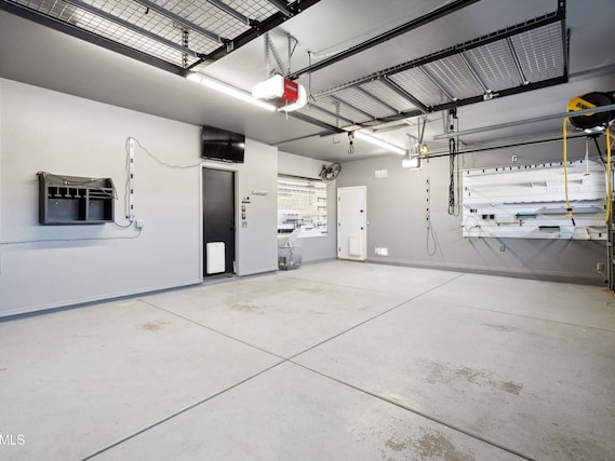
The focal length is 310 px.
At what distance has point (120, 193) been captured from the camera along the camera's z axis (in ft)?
14.6

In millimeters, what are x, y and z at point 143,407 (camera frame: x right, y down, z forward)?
(-1055, 1134, 1929)

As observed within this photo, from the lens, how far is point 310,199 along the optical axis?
8529mm

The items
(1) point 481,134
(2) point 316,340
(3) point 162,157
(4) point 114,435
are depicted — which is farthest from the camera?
(1) point 481,134

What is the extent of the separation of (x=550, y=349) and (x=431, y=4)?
3163 mm

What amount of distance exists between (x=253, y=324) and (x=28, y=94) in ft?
12.9

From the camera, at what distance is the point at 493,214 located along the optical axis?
6.75m

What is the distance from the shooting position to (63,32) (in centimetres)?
256

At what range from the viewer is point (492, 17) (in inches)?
105

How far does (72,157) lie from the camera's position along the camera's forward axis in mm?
4004

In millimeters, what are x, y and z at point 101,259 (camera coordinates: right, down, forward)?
(-2931, 412, 4239)

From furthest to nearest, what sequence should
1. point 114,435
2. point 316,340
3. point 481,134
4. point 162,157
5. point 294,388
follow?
point 481,134 > point 162,157 > point 316,340 > point 294,388 > point 114,435

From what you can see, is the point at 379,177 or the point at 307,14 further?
the point at 379,177

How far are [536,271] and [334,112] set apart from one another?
17.0ft

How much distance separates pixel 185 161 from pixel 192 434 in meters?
4.48

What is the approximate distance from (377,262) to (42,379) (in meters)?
7.36

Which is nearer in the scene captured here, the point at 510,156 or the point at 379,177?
the point at 510,156

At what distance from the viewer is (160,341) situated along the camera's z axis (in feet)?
9.72

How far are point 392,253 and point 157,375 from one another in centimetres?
686

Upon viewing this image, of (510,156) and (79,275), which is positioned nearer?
(79,275)

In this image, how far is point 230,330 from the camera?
3.29 meters

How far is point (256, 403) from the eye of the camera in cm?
201

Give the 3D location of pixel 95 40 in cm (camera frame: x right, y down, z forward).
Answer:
(-189, -169, 266)
